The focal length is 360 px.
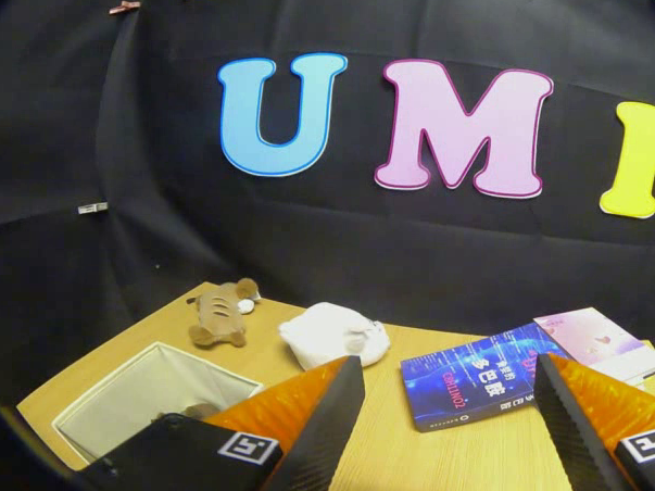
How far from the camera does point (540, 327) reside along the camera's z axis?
0.535m

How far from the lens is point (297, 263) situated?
2.956ft

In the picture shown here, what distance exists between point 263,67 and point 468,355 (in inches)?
32.74

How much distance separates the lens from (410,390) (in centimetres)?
51.9

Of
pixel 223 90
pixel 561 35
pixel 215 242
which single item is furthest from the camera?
pixel 215 242

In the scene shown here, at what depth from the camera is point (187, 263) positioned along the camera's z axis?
3.426 feet

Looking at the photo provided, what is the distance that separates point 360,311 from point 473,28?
802 millimetres

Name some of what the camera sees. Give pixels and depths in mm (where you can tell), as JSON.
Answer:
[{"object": "pink book", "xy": [602, 340], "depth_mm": 459}, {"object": "blue book", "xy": [475, 378], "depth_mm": 489}, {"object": "plush toy", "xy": [221, 314], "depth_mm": 732}, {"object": "box", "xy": [147, 394]}, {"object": "white cloth", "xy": [335, 334], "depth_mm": 589}]

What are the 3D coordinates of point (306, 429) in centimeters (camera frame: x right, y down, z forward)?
(-1.2, 6.5, 9.9)

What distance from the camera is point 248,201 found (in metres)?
0.890

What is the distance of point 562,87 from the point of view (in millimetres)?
544

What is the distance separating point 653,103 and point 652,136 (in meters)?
0.091

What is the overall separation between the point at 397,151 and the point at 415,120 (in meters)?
0.086

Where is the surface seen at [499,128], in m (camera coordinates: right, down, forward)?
(0.336, -0.276, 0.625)

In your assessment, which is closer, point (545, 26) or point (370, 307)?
point (545, 26)

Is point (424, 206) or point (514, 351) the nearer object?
point (514, 351)

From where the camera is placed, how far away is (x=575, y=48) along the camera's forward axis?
0.500 m

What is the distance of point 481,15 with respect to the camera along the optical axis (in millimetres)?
549
